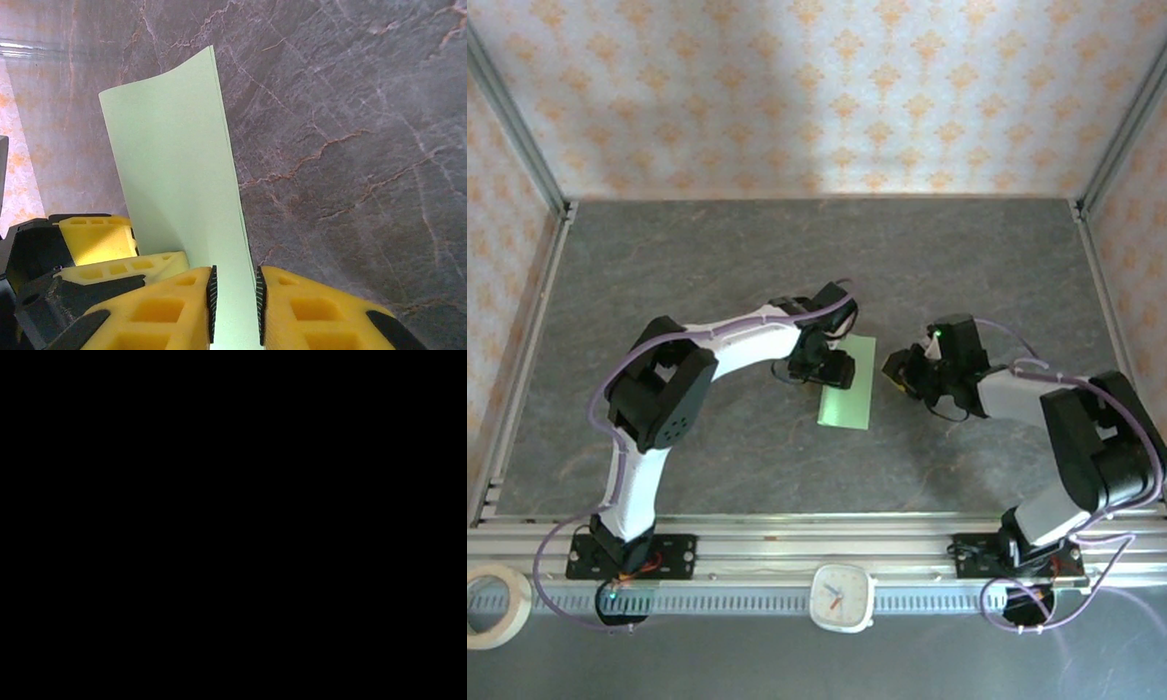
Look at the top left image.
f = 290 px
The forward offset of the paper located at (176, 168) from the gripper's fingertips along the gripper's axis is 72 mm.
In the wrist view, the vertical jog that puts the tool tip in line with the paper located at (176, 168) is 7 mm up.
From the hand's current position, the paper located at (176, 168) is to the left.
